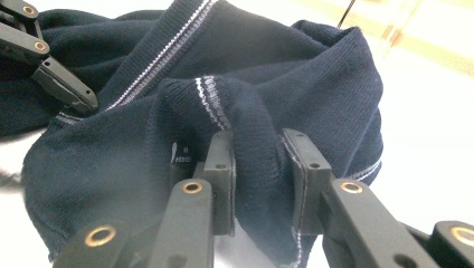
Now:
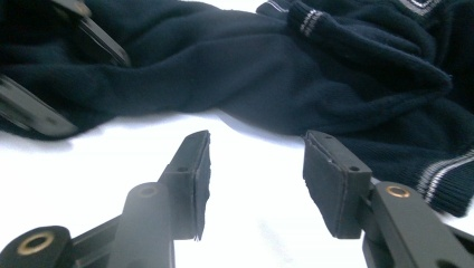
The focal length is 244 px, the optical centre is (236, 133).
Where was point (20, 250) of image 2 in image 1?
on the gripper
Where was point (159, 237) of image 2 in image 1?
on the gripper
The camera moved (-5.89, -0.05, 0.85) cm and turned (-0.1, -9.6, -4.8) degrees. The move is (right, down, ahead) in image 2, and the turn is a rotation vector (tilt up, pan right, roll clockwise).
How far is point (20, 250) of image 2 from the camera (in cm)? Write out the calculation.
Same point in image 1: it moves with the camera, so can't triangulate
Estimated depth ~ 4.9 cm
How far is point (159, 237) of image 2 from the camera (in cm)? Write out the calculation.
Same point in image 1: it moves with the camera, so can't triangulate
Estimated depth ~ 5.1 cm
